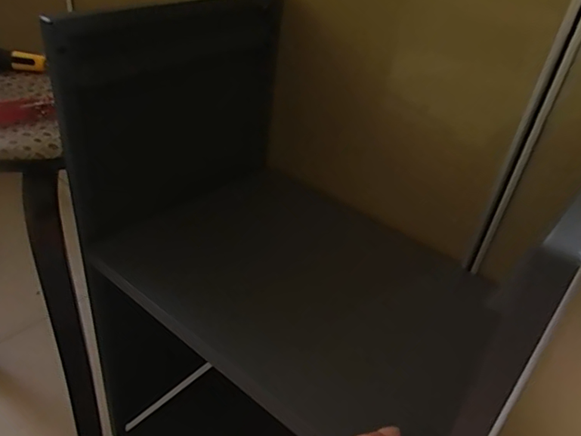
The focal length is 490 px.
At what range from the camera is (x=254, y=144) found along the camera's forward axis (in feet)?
2.039

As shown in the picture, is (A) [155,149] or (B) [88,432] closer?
(A) [155,149]

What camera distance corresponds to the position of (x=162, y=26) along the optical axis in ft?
1.465

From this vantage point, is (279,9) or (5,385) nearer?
(279,9)

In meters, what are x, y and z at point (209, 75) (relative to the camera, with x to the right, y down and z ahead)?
(-0.088, -0.152, 0.523)

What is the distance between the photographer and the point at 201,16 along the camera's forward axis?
0.474 m

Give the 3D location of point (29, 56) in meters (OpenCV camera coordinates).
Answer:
(-0.315, -0.195, 0.579)

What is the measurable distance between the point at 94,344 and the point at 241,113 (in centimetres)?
34.3

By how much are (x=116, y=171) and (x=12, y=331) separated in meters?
0.529

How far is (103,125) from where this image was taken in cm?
45.3

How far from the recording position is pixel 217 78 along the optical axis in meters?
0.533

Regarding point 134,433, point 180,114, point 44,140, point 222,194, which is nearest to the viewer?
point 44,140

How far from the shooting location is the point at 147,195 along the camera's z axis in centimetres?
54.5

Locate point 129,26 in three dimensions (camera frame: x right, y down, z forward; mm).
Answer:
(-140, -165, 420)

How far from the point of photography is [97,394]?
63.7 centimetres

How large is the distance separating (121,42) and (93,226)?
0.187 metres

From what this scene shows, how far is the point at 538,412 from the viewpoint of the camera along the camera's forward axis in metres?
0.926

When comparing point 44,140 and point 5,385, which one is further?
point 5,385

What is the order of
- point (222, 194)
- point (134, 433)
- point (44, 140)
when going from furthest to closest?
1. point (134, 433)
2. point (222, 194)
3. point (44, 140)

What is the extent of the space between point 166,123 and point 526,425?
0.850m

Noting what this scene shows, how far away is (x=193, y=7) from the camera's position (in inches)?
18.14

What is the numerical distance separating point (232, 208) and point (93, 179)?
0.664 ft

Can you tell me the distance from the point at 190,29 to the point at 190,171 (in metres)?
0.166
